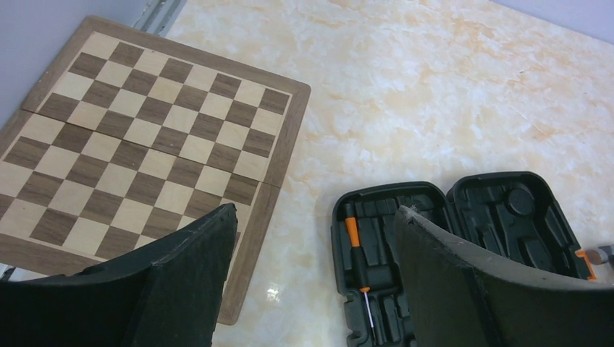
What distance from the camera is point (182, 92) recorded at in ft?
1.195

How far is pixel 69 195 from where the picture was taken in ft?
1.002

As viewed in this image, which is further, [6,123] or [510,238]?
[510,238]

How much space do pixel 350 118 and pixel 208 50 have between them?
0.213 m

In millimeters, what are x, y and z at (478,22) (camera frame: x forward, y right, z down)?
(535, 287, -263)

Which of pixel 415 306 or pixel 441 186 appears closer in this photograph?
pixel 415 306

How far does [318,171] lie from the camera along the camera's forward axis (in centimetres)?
38.6

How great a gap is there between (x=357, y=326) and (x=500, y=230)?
21.9 cm

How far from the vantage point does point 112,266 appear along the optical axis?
0.252ft

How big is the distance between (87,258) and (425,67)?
0.491 metres

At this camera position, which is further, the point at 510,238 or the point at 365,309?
the point at 510,238

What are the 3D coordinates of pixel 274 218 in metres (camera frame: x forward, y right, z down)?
(0.356, -0.043, 0.051)

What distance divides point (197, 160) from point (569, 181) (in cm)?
50.9

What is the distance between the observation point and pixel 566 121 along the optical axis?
1.598ft

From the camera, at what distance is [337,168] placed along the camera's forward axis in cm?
39.2

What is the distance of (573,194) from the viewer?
43.9cm

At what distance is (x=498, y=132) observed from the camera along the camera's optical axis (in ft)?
1.496

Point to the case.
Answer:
(463, 231)
